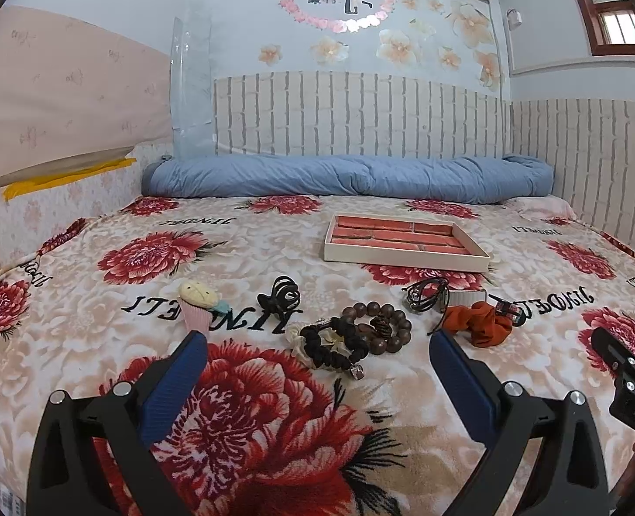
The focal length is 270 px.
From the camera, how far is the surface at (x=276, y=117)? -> 1.31 m
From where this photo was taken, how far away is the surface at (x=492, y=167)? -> 1.02 m
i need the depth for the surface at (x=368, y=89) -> 1.24 m
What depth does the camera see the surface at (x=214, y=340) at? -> 0.30 m
